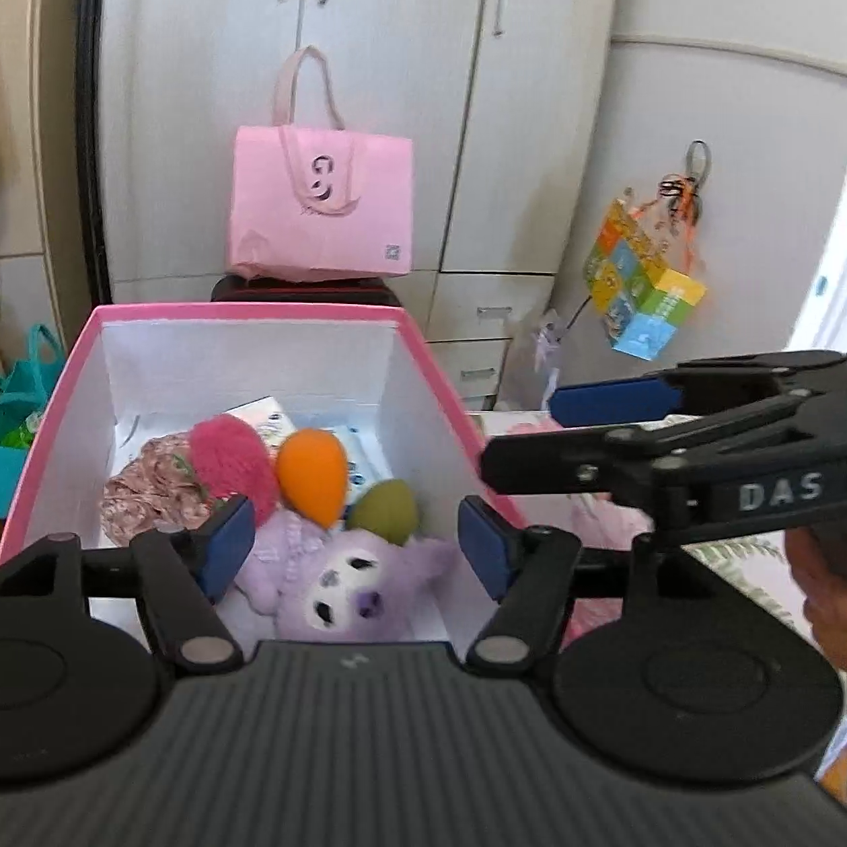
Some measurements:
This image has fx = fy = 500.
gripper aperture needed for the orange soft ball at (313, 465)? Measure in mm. 37 mm wide.
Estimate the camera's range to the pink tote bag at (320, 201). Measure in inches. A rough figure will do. Estimated at 32 in.
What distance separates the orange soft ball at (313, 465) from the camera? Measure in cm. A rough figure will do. The camera is 26 cm from the orange soft ball at (313, 465).
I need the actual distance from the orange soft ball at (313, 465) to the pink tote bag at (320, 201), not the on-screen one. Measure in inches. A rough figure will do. Close to 26 in.
